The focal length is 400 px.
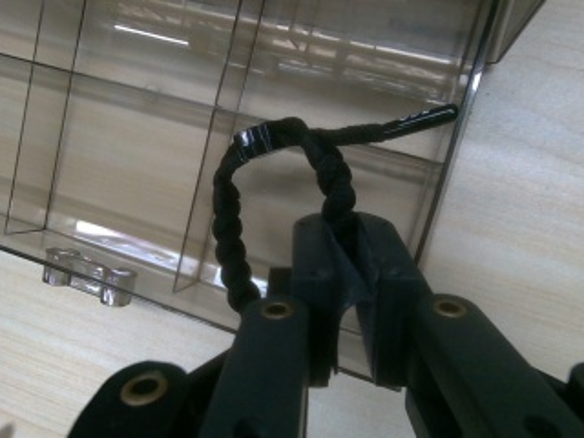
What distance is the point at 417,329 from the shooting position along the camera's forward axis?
0.228 ft

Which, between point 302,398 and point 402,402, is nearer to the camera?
point 302,398

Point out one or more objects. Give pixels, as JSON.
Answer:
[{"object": "clear box", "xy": [101, 137]}, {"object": "black cord", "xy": [230, 219]}]

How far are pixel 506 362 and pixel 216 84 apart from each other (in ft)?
0.43

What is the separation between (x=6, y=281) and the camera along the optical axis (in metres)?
0.17

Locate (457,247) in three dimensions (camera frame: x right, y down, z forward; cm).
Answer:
(5.6, 1.0, 13.2)

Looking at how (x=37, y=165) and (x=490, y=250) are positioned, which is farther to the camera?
(x=37, y=165)

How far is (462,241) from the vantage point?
13.2 cm

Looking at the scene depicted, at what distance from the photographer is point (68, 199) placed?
0.17 metres

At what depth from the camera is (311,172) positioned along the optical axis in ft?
0.47

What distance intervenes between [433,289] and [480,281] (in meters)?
0.02

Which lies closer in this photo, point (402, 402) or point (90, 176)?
point (402, 402)

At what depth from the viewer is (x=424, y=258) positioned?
0.14 m

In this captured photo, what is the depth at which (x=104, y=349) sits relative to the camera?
0.542 ft

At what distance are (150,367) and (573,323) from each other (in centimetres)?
13.1

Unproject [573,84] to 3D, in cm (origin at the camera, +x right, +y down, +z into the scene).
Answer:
(8.9, -4.2, 12.2)

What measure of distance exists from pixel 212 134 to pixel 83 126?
0.185ft

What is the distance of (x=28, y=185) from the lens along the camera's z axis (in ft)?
0.56
